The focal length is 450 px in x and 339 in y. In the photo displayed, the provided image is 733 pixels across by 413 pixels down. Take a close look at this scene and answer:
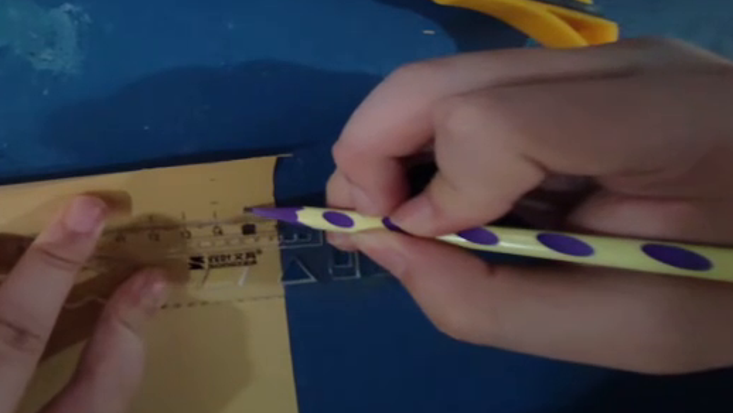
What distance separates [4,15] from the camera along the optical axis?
0.09 m

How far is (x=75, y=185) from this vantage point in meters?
0.12

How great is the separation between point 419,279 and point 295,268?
5.0cm

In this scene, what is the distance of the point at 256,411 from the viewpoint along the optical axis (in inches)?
6.66

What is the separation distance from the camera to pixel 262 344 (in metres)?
0.17

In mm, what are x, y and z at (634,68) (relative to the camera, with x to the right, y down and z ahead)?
(50, -38, 119)

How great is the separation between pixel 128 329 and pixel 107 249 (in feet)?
0.09

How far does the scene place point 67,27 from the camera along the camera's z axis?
102 mm

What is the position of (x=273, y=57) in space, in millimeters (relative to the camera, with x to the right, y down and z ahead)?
(-23, -59, 140)

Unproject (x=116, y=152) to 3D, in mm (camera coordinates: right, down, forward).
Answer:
(-68, -16, 123)

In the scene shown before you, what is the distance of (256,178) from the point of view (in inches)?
5.86

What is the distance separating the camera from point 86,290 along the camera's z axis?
132 mm

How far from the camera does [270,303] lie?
16.3cm

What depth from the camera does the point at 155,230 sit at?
13.7 cm
